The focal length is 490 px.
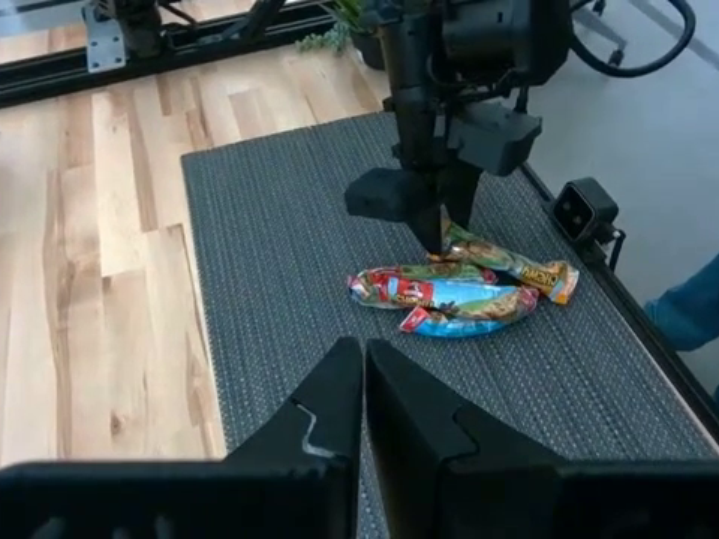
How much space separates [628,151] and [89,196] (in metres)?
1.776

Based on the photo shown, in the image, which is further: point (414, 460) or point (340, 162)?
point (340, 162)

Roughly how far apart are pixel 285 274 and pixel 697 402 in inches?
14.13

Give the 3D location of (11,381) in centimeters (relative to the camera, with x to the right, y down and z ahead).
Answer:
(-30.6, 9.8, 39.7)

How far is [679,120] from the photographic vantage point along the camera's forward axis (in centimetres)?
185.5

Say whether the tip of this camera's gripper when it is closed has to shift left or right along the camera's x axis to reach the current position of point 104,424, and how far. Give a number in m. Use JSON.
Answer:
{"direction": "left", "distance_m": 0.211}

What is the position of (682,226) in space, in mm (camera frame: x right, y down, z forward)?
(992, -131, 1581)

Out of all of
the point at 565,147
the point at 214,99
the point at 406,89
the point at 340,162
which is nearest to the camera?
the point at 406,89

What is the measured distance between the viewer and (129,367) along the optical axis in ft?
1.338

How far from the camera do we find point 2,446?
365 millimetres

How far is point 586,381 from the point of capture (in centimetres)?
41.4

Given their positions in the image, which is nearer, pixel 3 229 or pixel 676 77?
pixel 3 229

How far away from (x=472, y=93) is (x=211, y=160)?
30.9 centimetres

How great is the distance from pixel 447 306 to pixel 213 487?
0.383 meters

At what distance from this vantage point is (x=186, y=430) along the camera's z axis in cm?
38.0

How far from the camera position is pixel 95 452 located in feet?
1.202

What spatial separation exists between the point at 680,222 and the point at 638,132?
16.18 inches

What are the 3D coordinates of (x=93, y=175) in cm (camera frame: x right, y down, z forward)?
(-30.8, -10.9, 53.6)

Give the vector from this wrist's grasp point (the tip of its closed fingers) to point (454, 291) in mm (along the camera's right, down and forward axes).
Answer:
(78, -2, 303)

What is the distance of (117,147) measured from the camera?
0.564 m

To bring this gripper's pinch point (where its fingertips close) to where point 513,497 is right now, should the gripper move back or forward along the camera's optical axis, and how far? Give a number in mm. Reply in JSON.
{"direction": "back", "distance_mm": 67}

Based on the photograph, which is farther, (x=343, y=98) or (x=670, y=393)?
(x=343, y=98)

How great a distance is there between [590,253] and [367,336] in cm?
23.2

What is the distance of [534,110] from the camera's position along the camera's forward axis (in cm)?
187.6

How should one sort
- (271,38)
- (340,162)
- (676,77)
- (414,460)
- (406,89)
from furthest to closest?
(676,77) → (271,38) → (340,162) → (406,89) → (414,460)

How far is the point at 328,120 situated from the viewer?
593mm

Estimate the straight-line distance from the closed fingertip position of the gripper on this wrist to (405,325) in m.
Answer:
0.311
